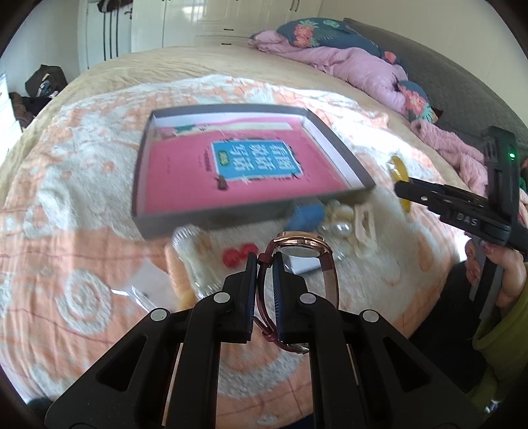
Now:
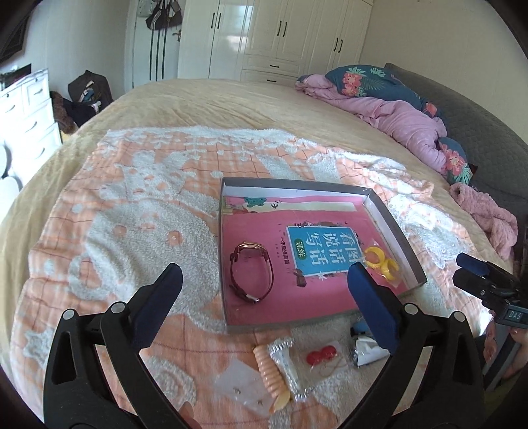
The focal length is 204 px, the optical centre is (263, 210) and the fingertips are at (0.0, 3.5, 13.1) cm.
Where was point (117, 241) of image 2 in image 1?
[62, 182]
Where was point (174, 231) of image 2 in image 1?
[108, 162]
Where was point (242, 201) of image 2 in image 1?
[171, 130]
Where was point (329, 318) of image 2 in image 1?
[256, 220]
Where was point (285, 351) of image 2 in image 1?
[187, 240]
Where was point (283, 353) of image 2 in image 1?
[185, 243]
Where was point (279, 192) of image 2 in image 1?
[207, 117]
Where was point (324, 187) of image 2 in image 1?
[254, 108]
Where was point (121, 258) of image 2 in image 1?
[63, 193]
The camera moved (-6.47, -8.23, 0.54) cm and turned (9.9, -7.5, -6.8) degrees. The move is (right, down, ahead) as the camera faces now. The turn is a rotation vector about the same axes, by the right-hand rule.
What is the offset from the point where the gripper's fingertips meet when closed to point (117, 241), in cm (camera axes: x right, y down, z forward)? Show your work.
Match in image 1: (62, 182)
Lens distortion: too large to triangulate
Depth ≈ 22.6 cm
Right of the camera ≈ -20.3 cm
Down from the camera ≈ 4.3 cm
Offset = (right, down, depth) - fingertips = (-20.3, 4.3, 22.6) - (0.0, 3.5, 13.1) = (-20.3, 0.8, 9.5) cm
Between the fingers? no
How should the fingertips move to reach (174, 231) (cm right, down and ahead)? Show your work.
Match in image 1: (108, 162)
Lens distortion: too large to triangulate
Depth ≈ 26.6 cm
Right of the camera ≈ -12.5 cm
Down from the camera ≈ 2.9 cm
Offset = (right, down, depth) - fingertips = (-12.5, 2.9, 26.6) - (0.0, 3.5, 13.1) = (-12.5, -0.6, 13.5) cm
Between the fingers? no
